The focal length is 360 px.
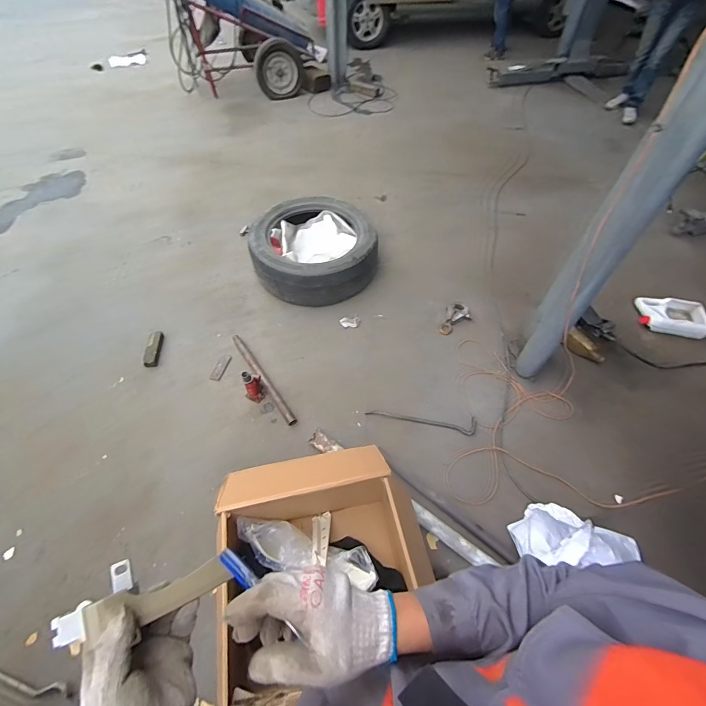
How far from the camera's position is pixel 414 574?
3.177ft

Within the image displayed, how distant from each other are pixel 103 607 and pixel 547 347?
1.672 metres

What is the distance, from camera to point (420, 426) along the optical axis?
157.2 centimetres

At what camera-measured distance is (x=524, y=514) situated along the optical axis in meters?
1.387

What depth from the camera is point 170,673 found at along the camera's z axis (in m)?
0.328

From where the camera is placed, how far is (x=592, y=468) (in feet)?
5.016

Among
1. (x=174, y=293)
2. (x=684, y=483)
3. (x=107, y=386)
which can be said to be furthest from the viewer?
(x=174, y=293)

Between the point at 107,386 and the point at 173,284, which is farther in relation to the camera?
the point at 173,284

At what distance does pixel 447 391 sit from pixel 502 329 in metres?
0.523

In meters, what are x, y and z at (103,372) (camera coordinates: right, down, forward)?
(-1.201, 0.094, 1.727)

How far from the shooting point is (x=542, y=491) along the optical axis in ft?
4.630

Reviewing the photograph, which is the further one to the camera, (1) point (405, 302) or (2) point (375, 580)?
(1) point (405, 302)

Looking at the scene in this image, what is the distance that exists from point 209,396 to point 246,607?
55.86 inches

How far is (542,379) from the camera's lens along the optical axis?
1.694 meters

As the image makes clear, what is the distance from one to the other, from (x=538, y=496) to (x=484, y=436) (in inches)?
11.59

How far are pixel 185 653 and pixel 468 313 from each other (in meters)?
1.821

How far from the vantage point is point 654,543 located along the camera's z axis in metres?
1.268

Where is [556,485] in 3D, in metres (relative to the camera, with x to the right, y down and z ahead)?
(0.800, 0.519, 1.406)

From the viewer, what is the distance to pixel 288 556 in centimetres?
115.1

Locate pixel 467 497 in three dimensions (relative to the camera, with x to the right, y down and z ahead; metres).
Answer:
(0.455, 0.577, 1.430)

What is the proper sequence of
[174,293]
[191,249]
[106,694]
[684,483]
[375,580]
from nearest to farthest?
[106,694] → [375,580] → [684,483] → [174,293] → [191,249]

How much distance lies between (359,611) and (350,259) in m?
1.676
